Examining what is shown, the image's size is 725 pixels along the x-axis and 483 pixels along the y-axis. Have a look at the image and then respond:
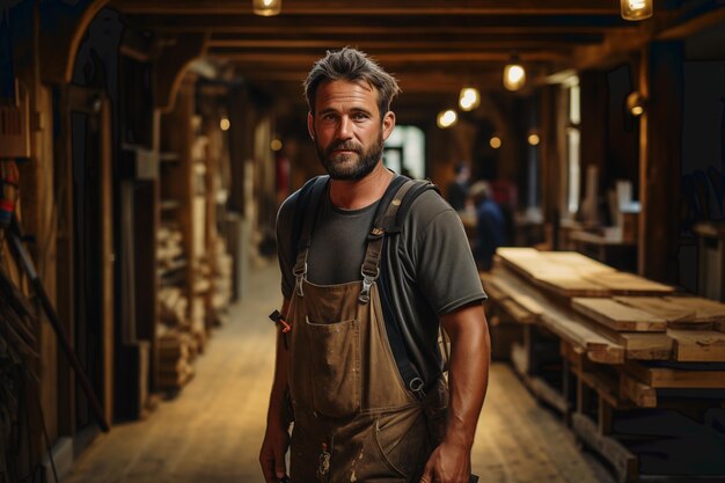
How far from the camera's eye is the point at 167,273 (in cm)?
1002

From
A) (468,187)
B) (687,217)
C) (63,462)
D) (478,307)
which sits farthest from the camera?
(468,187)

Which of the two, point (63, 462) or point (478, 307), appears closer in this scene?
point (478, 307)

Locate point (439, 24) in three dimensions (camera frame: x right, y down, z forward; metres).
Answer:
(0.62, -1.74, 8.18)

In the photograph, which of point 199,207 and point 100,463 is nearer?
point 100,463

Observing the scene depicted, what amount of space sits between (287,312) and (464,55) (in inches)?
295

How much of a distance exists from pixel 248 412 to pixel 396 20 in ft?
11.0

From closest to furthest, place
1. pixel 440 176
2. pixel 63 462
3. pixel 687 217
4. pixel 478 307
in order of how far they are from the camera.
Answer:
pixel 478 307
pixel 63 462
pixel 687 217
pixel 440 176

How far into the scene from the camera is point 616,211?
10.8m

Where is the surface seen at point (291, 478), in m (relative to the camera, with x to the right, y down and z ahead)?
(-0.21, 0.71, 3.05)

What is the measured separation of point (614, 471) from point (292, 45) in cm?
544

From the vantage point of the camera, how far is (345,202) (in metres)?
2.99

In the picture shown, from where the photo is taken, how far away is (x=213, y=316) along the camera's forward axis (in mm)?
11828

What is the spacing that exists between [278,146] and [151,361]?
14916 mm

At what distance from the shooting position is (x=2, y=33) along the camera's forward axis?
5.23 m

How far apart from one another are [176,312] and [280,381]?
241 inches

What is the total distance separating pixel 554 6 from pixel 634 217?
10.1 ft

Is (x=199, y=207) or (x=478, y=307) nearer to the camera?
(x=478, y=307)

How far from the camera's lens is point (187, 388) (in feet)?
28.5

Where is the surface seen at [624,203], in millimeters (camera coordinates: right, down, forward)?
(2689, -392, 10461)

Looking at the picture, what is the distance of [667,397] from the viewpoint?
18.7 feet

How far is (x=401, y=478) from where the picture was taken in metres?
2.86

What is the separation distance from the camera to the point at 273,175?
22.7 m
